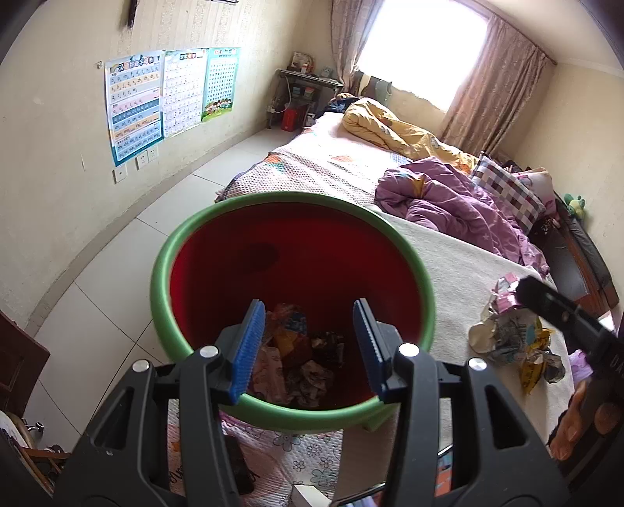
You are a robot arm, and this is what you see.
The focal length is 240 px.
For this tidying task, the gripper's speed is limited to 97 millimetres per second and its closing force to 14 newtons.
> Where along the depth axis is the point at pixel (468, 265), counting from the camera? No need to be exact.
352 millimeters
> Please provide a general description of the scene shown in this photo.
The photo shows a bedroom with pale walls, a tiled floor and a bed covered with rumpled bedding beneath a bright, curtained window. In the foreground, a gripper with two blue-padded fingers is positioned in front of a large container holding crumpled wrappers. A second gripper is partly visible at the right edge, near more crumpled wrappers.
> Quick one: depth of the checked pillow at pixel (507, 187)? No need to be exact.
1289 millimeters
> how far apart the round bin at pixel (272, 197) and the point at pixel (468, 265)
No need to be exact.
340 millimeters
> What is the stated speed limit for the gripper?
The gripper's speed is limited to 97 millimetres per second.
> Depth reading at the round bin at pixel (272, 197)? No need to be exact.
265 millimeters
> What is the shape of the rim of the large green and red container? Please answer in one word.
Round
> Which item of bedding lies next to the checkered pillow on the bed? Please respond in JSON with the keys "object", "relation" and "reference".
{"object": "purple blanket", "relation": "next to", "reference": "checkered pillow"}
